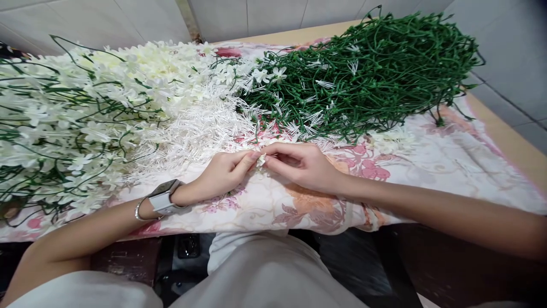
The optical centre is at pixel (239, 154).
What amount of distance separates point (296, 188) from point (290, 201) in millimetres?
27

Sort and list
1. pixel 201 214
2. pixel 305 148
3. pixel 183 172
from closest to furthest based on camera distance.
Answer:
1. pixel 305 148
2. pixel 201 214
3. pixel 183 172

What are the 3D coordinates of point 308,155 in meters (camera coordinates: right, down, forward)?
(0.077, 0.002, 0.149)

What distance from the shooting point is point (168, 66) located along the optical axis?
0.962ft

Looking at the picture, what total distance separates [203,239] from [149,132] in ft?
1.882

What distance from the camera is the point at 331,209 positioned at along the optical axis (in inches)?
7.35

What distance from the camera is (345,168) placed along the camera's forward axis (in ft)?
0.671

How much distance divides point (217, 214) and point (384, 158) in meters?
0.281

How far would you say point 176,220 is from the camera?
0.204 m

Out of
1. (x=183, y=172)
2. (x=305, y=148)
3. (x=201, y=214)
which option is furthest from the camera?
(x=183, y=172)

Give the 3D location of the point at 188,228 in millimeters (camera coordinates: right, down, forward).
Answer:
(-75, 145, 198)

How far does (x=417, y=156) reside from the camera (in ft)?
0.677

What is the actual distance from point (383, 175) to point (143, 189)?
0.384 metres

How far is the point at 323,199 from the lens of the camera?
0.193m

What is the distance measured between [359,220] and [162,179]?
308mm

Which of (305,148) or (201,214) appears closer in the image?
(305,148)

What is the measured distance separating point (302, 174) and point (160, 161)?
224 millimetres

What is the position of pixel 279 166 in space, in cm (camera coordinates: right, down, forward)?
(4.9, 2.0, 16.3)

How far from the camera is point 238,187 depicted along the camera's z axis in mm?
213

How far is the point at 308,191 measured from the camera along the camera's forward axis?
199 millimetres

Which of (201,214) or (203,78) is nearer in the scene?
(201,214)

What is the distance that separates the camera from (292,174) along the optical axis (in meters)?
0.154
